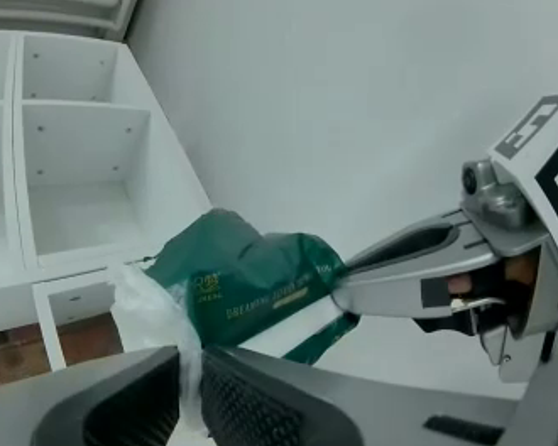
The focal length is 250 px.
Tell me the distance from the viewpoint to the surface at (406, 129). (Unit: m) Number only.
0.523
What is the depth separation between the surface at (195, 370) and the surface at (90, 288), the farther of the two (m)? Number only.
0.139
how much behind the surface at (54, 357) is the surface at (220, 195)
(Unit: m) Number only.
0.698
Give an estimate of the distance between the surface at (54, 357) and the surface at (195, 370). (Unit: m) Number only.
0.204
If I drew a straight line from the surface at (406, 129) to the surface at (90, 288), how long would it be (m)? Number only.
0.622
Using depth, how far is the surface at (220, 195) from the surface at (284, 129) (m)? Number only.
0.324
